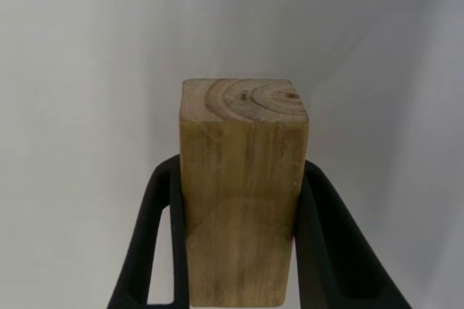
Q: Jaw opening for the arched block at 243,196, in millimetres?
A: I'd say 27 millimetres.
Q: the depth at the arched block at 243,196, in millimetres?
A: About 101 millimetres.
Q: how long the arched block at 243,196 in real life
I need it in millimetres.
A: I make the arched block at 243,196 about 62 millimetres.
